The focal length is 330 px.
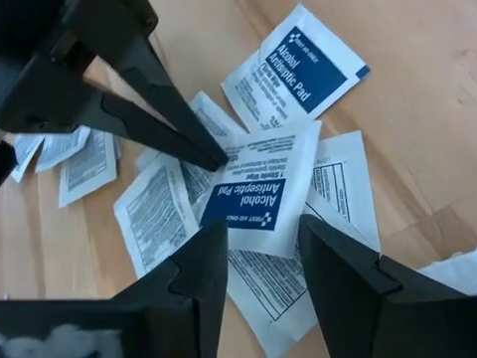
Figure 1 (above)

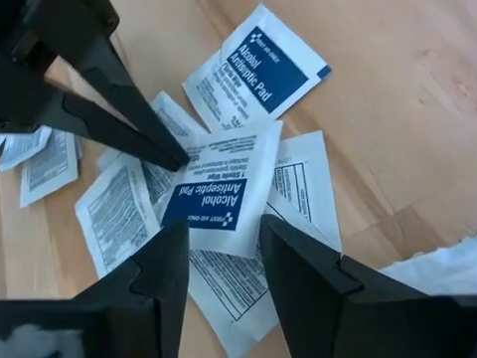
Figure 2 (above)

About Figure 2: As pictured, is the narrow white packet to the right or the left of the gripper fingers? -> left
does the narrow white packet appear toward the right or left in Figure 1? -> left
